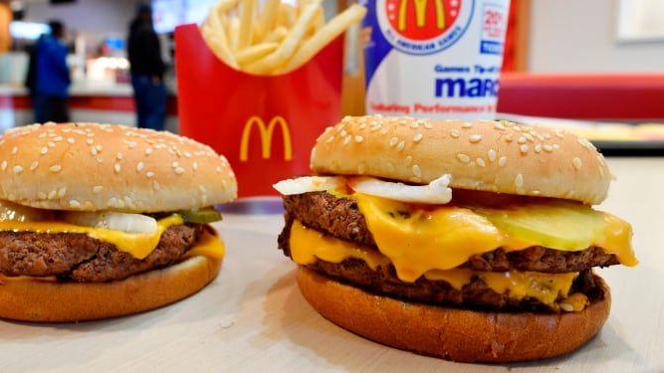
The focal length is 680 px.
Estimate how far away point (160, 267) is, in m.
0.273
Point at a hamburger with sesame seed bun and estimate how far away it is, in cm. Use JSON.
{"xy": [454, 235], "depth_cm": 22.2}
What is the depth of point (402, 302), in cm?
23.3
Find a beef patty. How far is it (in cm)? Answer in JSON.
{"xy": [433, 290], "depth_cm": 23.1}
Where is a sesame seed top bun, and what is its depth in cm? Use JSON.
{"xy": [466, 154], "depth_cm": 23.2}
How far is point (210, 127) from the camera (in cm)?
40.0
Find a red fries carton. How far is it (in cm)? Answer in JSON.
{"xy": [256, 109], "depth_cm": 39.9}
